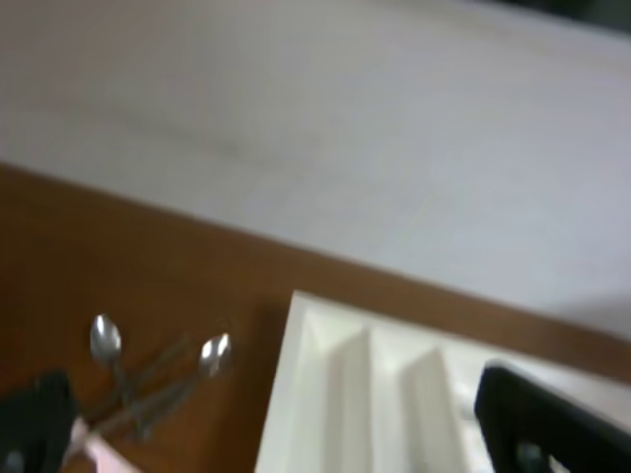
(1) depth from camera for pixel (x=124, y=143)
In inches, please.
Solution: 24.7 in.
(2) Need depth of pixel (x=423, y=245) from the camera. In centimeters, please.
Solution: 66.6 cm.
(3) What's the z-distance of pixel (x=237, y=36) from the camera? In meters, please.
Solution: 0.557 m.
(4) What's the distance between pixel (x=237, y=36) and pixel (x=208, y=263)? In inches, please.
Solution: 12.1 in.
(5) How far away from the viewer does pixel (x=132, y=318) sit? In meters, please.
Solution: 0.457 m.
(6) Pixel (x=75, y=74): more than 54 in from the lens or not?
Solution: No.
